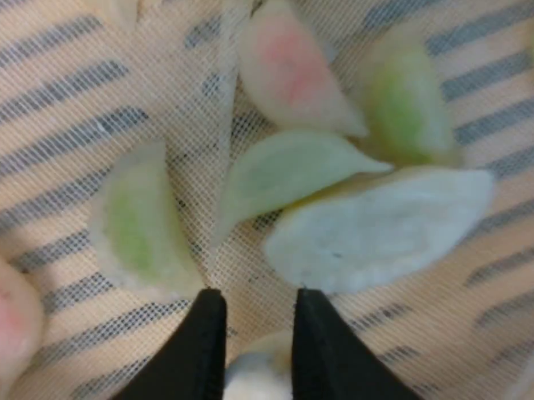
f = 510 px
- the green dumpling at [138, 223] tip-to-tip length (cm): 4.3
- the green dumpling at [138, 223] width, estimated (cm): 2.6
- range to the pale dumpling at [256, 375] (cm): 12.1
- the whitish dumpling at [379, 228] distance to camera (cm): 14.3
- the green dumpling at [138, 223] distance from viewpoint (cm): 14.3
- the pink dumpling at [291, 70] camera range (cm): 13.6
